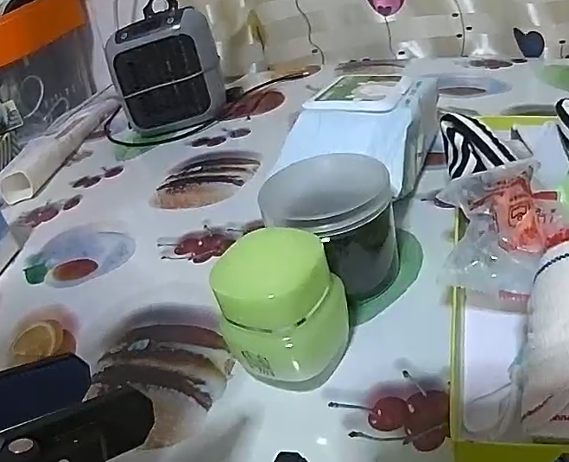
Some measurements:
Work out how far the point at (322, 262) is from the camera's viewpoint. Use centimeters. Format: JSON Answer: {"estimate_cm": 22.6}
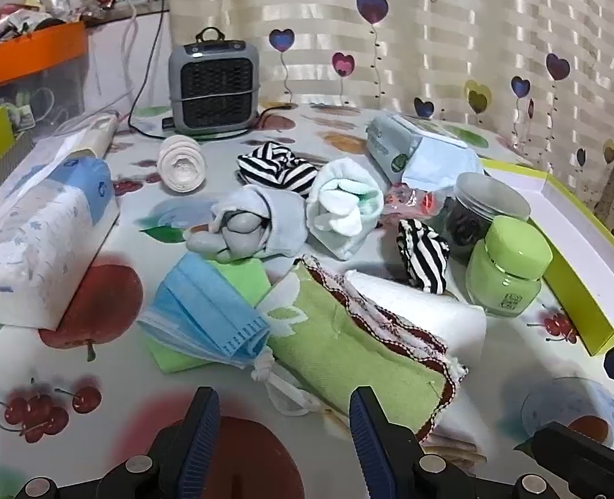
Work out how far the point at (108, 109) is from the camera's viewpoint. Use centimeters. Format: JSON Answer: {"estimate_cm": 62.6}
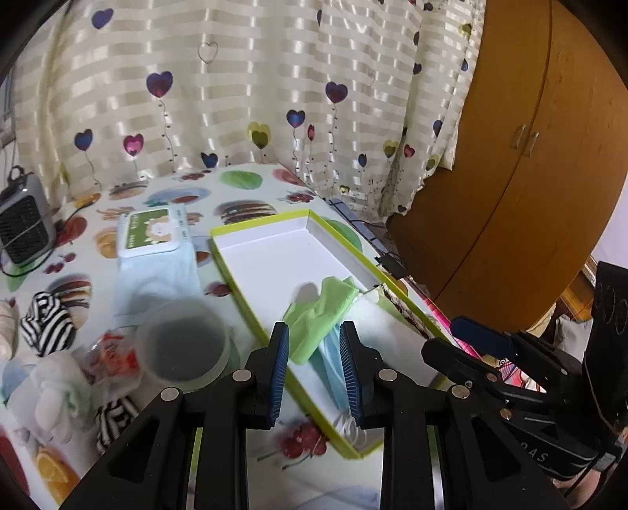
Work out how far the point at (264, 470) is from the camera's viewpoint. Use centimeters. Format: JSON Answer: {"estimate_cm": 13.1}
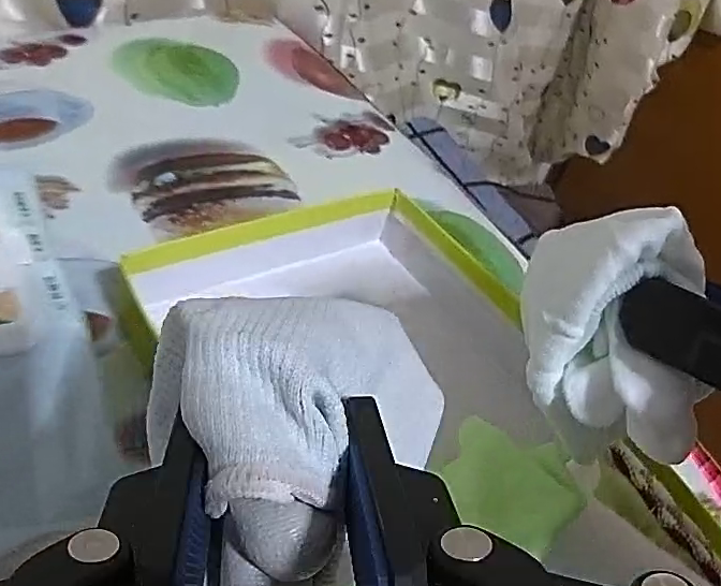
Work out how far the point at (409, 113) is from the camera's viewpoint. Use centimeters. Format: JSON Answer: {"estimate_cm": 76.7}
